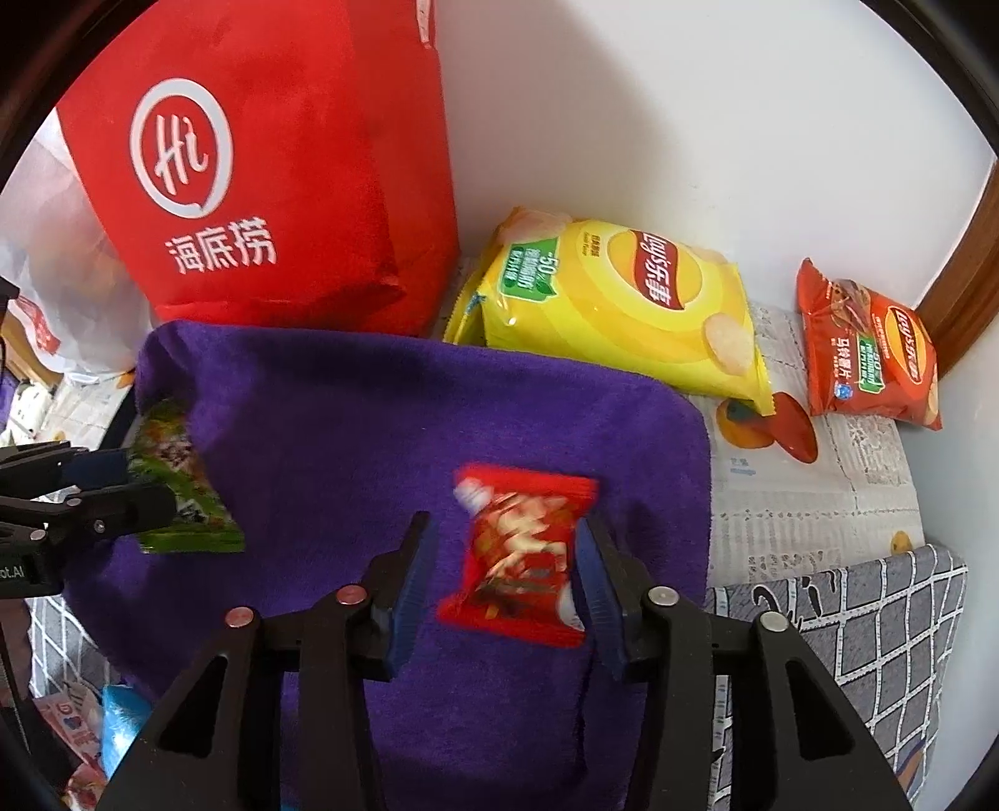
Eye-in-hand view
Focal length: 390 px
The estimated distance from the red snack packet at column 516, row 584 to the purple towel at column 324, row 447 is 116 millimeters.
